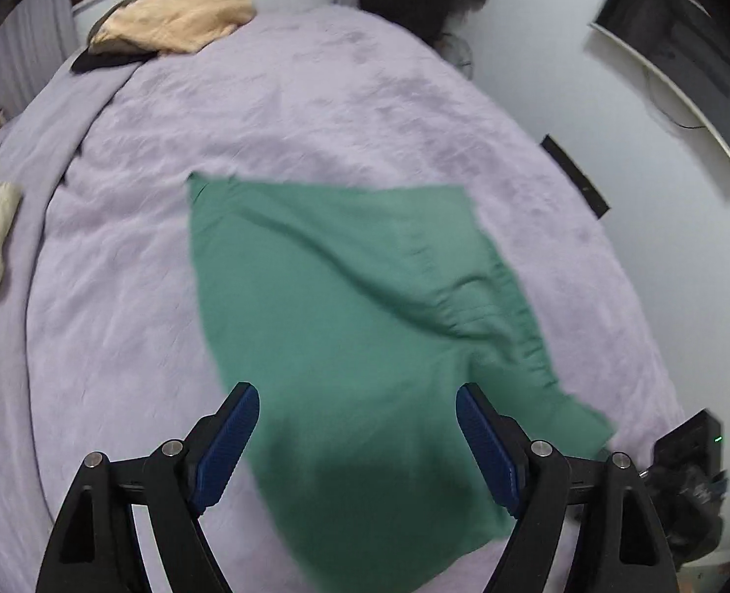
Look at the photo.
Q: How far into the scene is the spot at (577,359), counting from the camera?
A: I'd say 28 centimeters.
Q: Distance from camera to the spot at (262,60) minus distance to the spot at (98,356): what is it?
A: My estimate is 28 centimeters.
Q: Compute the norm of the vector from the spot at (439,330) to the spot at (577,359).
A: I get 18 centimeters.
Q: Tell me the distance from the viewpoint to the spot at (151,358).
A: The camera is 21 centimeters from the spot at (151,358).
Q: What's the range from the camera to the spot at (439,330)?
A: Close to 26 centimeters.
Q: Please report the distance between the lens and the spot at (512,465).
A: I'd say 7 centimeters.
Q: Is the spot at (245,239) nearer than 20 centimeters to the camera or not?
A: No
Q: How far from the spot at (245,239) is the spot at (512,465)?
A: I'd say 28 centimeters.
